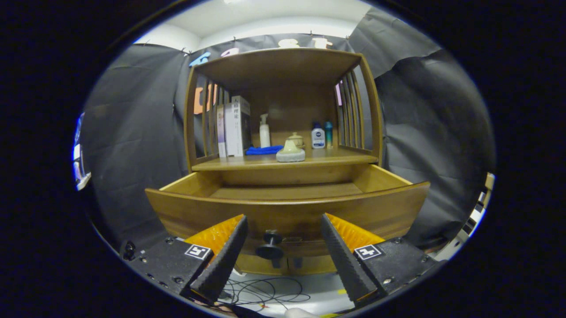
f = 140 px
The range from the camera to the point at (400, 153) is 69 cm.
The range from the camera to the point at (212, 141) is 50 cm.
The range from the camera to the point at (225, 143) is 53 cm.
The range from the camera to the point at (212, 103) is 46 cm.
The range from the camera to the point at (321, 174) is 47 cm.
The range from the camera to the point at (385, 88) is 73 cm.
